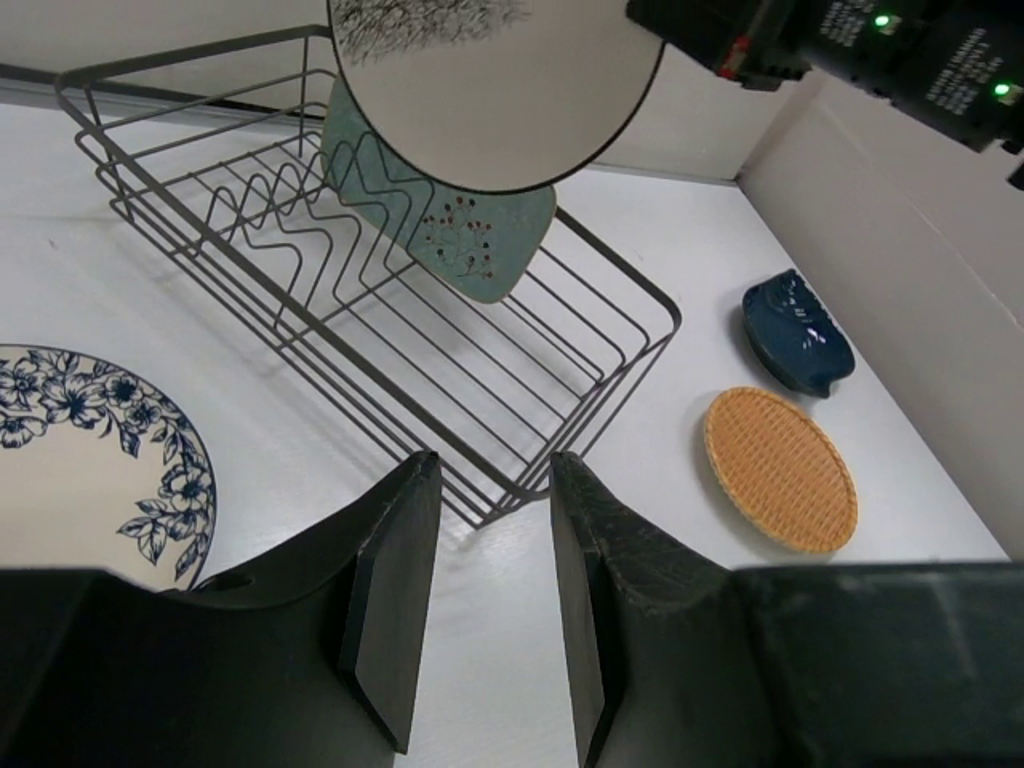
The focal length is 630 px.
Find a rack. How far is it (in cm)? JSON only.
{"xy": [503, 384], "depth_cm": 53.8}
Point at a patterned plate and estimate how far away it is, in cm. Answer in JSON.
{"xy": [108, 487], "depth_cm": 37.2}
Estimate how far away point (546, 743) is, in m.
0.392
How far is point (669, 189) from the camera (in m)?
0.864
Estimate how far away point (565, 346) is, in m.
0.597
